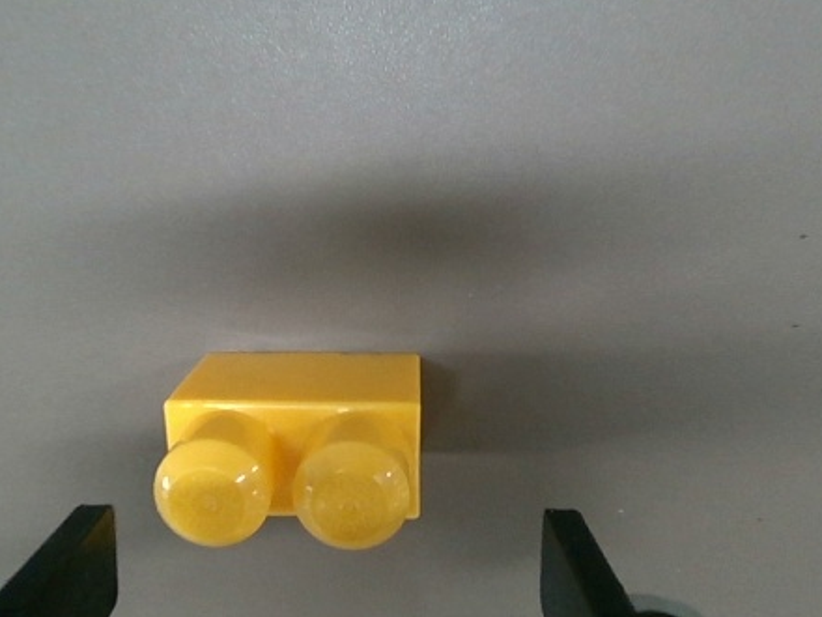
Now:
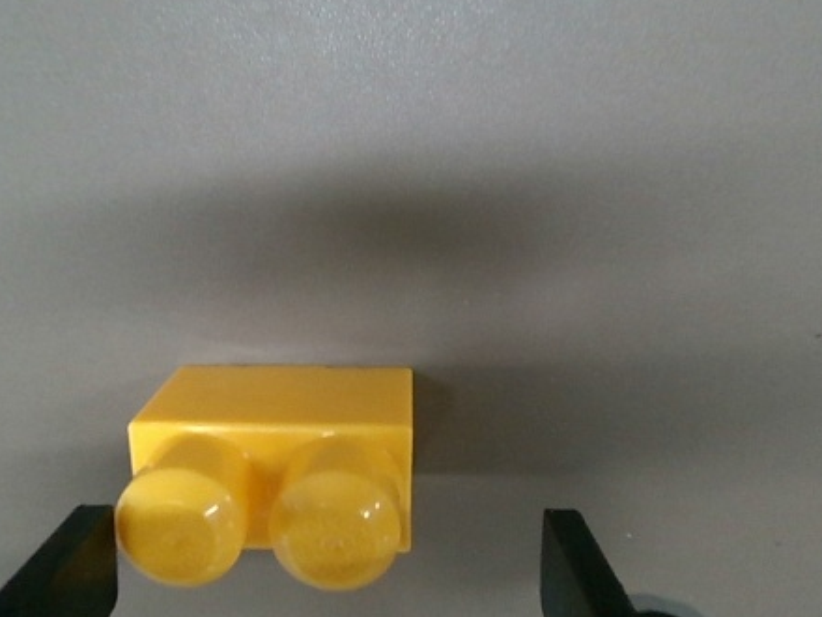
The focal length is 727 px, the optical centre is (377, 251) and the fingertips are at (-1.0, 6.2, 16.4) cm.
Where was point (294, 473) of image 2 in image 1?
[314, 445]
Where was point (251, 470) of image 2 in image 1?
[275, 443]
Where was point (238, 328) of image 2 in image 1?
[260, 318]
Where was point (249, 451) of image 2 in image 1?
[273, 426]
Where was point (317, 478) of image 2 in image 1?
[336, 447]
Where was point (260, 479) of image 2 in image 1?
[283, 451]
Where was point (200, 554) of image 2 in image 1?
[231, 516]
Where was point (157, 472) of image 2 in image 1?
[192, 443]
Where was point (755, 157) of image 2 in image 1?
[736, 162]
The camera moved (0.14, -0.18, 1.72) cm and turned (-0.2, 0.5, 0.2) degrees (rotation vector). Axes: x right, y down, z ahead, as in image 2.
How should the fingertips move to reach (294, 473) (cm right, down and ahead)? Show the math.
Same point in image 1: (314, 445)
Lens distortion: small
Without the rotation = (314, 445) rotated by (0.2, -0.5, -0.2) degrees = (308, 443)
Shift in y = 443 − 473 = -30 px
Pixels from centre = 443 − 251 = 192 px
Depth = (focal length × move down − pixels from centre × move ahead) / shift = (727 × (-0.18) − 192 × 1.72) / (-30) = (-130.86 − 330.24) / (-30) = -461.1 / (-30) = 15.4 cm
Right of the camera = (x − centre x) × depth / focal length = (294 − 377) × 15.4 / 727 = -1.8 cm
Down from the camera = (y − centre y) × depth / focal length = (473 − 251) × 15.4 / 727 = 4.7 cm
From the fingertips = (right, down, depth) − fingertips = (-1.8, 4.7, 15.4) − (-1.0, 6.2, 16.4) = (-0.8, -1.5, -1.0) cm
Between the fingers? maybe
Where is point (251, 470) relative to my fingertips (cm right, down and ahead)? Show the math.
Same point in image 1: (275, 443)
Lens distortion: small
Without the rotation = (275, 443) rotated by (0.2, -0.5, -0.2) degrees = (269, 441)
Shift in y = 441 − 470 = -29 px
Pixels from centre = 441 − 251 = 190 px
Depth = (focal length × move down − pixels from centre × move ahead) / shift = (727 × (-0.18) − 190 × 1.72) / (-29) = (-130.86 − 326.8) / (-29) = -457.66 / (-29) = 15.8 cm
Right of the camera = (x − centre x) × depth / focal length = (251 − 377) × 15.8 / 727 = -2.7 cm
Down from the camera = (y − centre y) × depth / focal length = (470 − 251) × 15.8 / 727 = 4.8 cm
From the fingertips = (right, down, depth) − fingertips = (-2.7, 4.8, 15.8) − (-1.0, 6.2, 16.4) = (-1.7, -1.4, -0.6) cm
Between the fingers? maybe
